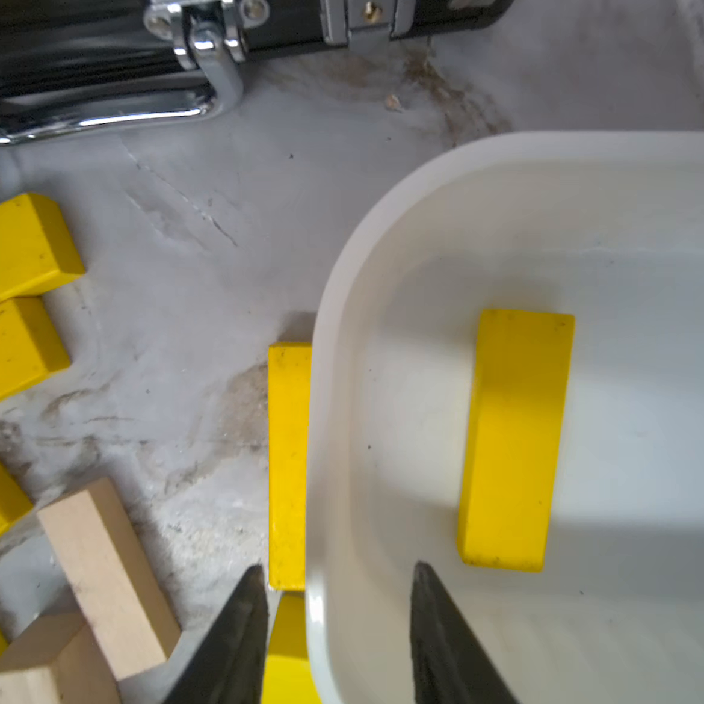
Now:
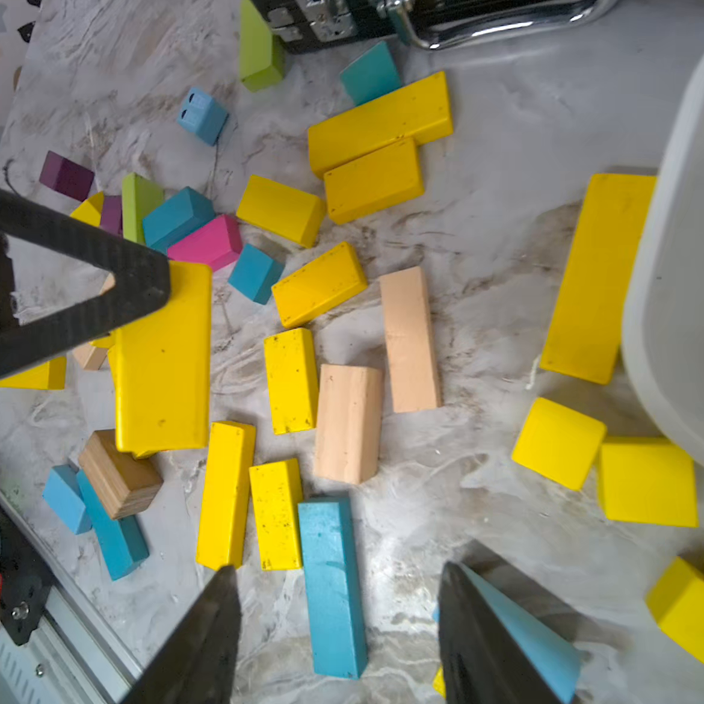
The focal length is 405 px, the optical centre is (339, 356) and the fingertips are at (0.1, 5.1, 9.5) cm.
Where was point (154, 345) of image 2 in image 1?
out of view
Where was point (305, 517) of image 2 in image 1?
out of view
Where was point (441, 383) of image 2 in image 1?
[172, 610]
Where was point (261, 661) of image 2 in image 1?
out of view
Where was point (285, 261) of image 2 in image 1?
out of view
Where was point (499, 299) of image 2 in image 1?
[211, 492]
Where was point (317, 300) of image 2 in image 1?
out of view
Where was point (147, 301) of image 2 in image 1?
out of view
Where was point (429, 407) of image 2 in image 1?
[157, 661]
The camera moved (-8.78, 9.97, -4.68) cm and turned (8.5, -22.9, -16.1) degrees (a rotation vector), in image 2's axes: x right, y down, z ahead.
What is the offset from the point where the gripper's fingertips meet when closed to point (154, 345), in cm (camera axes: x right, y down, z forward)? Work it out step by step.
Same point in image 1: out of view, so can't triangulate
Depth by eye ~ 12.6 cm
Right of the camera = (x - centre x) * depth / focal length = (154 - 339) * 12.6 / 405 = -5.8 cm
Down from the camera = (y - centre y) * depth / focal length = (345 - 356) * 12.6 / 405 = -0.3 cm
Offset = (right, down, depth) - fingertips = (-5.8, -0.3, 12.6) - (0.1, 5.1, 9.5) = (-5.9, -5.4, 3.1) cm
Would the fingertips close on that exact spot? no
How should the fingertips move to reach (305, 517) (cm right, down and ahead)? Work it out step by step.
Same point in image 1: out of view, so can't triangulate
Depth by eye ~ 24.2 cm
Right of the camera ~ -2.0 cm
Down from the camera ~ 9.0 cm
Offset = (right, down, depth) - fingertips = (-2.0, 9.0, 24.2) - (0.1, 5.1, 9.5) = (-2.1, 3.9, 14.7) cm
Would the fingertips close on that exact spot? no
